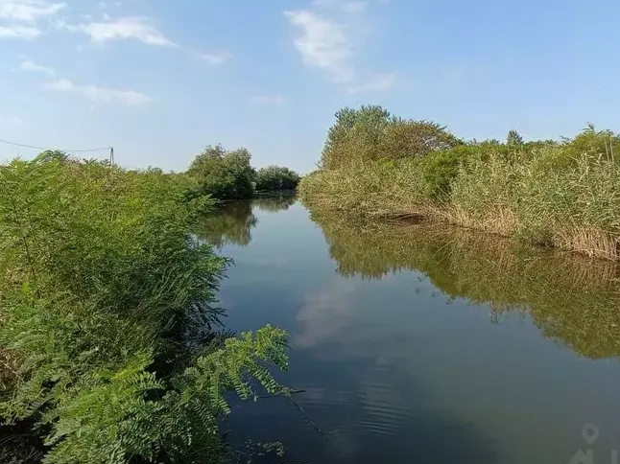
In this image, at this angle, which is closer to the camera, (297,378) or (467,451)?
(467,451)

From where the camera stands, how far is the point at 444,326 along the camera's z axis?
7597 millimetres

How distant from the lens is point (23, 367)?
10.5ft

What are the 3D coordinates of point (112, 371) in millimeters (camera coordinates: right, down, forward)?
(-1185, 832, 3032)

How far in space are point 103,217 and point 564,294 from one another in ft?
26.5

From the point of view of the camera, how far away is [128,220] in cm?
528

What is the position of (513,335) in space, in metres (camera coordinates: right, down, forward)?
(3.08, 1.54, 7.13)

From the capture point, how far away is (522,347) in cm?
663

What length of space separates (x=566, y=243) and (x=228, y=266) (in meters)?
9.04

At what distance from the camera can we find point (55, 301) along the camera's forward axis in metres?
3.85

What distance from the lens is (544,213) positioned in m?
12.8

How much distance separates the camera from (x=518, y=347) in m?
6.63

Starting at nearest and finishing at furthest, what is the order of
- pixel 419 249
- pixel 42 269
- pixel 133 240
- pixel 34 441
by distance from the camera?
1. pixel 34 441
2. pixel 42 269
3. pixel 133 240
4. pixel 419 249

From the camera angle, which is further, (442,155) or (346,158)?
(346,158)

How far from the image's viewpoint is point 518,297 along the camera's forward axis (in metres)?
8.99

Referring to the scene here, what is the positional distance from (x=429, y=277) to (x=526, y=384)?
554cm

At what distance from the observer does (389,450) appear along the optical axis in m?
4.31

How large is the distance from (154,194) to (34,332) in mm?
4539

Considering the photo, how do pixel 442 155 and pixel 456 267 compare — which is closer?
pixel 456 267

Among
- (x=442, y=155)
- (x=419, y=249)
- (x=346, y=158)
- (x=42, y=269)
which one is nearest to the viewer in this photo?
(x=42, y=269)

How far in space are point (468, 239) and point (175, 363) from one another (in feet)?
41.9

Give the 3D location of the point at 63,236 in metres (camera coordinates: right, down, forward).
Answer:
(-1.99, 0.02, 4.00)

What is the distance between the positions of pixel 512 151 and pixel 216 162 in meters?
30.2
